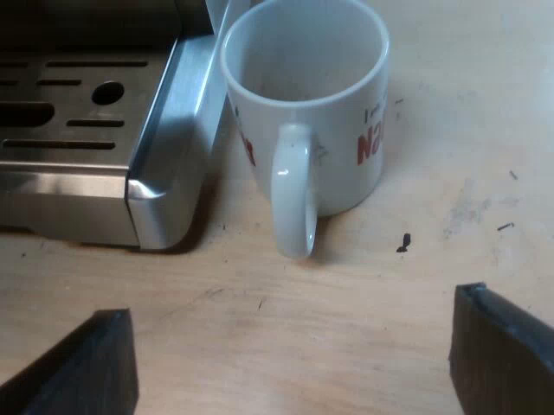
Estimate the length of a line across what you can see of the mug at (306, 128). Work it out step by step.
Actual size ≈ 7.7 cm
Edges: (238, 128), (383, 128)
Size in the image = 383 − 238 = 145 px
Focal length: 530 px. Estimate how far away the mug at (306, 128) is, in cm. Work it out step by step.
Depth = focal length × actual size / size in the image = 530 × 7.7 / 145 = 28.1 cm
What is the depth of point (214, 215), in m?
0.324
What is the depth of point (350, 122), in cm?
25.2
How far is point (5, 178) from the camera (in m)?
0.284
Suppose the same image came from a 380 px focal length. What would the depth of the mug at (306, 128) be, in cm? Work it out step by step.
Depth = focal length × actual size / size in the image = 380 × 7.7 / 145 = 20.2 cm
